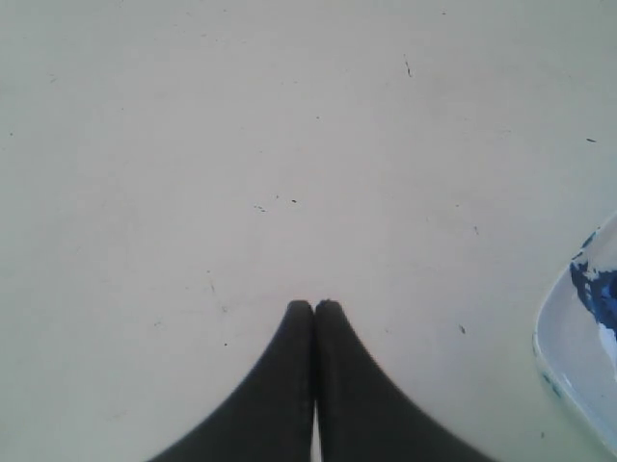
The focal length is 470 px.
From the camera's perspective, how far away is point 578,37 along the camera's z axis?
0.487 m

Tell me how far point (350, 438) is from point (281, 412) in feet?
0.039

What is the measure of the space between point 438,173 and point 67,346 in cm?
24.9

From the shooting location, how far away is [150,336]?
0.241 metres

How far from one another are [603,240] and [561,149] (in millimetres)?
112

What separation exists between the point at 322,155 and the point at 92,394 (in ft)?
0.681

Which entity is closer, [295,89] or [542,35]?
[295,89]

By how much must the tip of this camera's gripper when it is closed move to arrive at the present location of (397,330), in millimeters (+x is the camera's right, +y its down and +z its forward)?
(45, 30, 124)

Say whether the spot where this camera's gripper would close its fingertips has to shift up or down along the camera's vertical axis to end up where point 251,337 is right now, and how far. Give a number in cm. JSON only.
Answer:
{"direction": "down", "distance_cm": 3.3}

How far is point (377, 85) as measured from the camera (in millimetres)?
415

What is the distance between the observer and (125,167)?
0.327 m

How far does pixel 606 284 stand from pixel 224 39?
0.375 metres

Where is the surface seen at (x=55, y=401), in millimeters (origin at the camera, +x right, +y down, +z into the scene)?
(-114, 88, 218)

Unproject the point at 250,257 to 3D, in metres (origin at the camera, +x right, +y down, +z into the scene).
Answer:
(-0.033, 0.028, 0.276)

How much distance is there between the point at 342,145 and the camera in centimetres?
35.4

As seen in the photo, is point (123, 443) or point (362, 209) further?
point (362, 209)

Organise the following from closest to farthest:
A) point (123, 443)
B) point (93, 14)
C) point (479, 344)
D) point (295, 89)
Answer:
point (123, 443)
point (479, 344)
point (295, 89)
point (93, 14)

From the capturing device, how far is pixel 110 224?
0.956 feet

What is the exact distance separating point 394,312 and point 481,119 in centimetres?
20.4

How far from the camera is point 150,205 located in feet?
0.995

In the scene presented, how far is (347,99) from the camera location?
398 mm

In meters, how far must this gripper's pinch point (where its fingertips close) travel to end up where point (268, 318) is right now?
0.133

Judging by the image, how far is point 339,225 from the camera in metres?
0.296

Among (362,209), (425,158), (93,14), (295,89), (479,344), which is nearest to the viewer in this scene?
(479,344)

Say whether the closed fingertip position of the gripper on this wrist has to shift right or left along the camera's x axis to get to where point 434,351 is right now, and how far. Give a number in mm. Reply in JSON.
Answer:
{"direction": "right", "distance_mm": 61}

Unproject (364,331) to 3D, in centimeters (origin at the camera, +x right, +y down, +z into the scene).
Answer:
(3.0, 6.2, 24.3)

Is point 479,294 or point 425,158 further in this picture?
point 425,158
